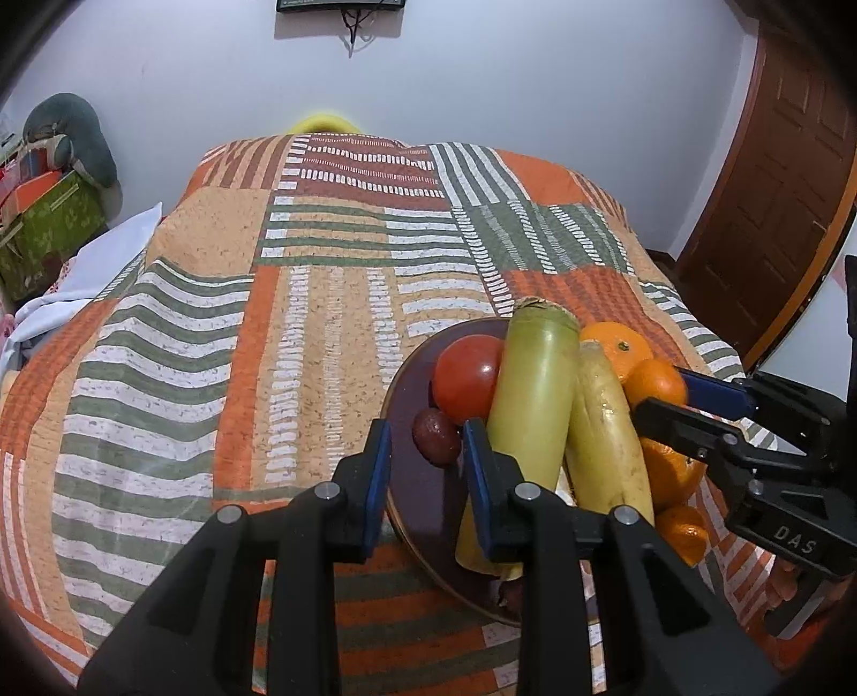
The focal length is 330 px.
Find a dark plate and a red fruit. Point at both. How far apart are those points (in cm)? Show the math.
Dark plate: at (427, 499), depth ~ 13.2 cm
Red fruit: at (468, 363), depth ~ 15.0 cm
Gap across the image ~ 6.1 cm
Depth gap = 15.0 - 13.2 = 1.8 cm
Distance = sqrt(gap across the image**2 + depth gap**2) = sqrt(6.1**2 + 1.8**2) = 6.4 cm
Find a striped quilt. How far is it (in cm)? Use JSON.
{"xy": [242, 354], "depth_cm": 17.9}
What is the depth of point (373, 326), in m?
0.23
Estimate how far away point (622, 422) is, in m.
0.13
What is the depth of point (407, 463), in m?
0.14
